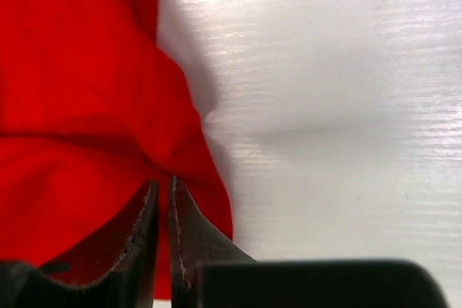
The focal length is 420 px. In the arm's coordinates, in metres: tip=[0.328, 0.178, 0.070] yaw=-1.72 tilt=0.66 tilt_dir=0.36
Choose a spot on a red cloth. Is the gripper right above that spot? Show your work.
Red cloth: at (11, 99)
Going straight down, the gripper lands at: (192, 158)
Error right in the picture: about -0.094 m
Error up in the picture: about 0.019 m
Picture right, in the arm's axes = (cos(yaw), sin(yaw)) = (cos(-1.72), sin(-1.72)) = (-0.149, -0.989)
Picture up, in the arm's axes = (-sin(yaw), cos(yaw)) = (0.989, -0.149)
Move = error right * picture right + error up * picture up = -0.094 * (-0.149, -0.989) + 0.019 * (0.989, -0.149) = (0.033, 0.090) m
Target = tip + move = (0.328, 0.178) + (0.033, 0.090) = (0.361, 0.268) m
Distance to move = sqrt(0.033^2 + 0.090^2) = 0.096 m
Lined up (within 0.02 m)? 0.096 >= 0.02, so no
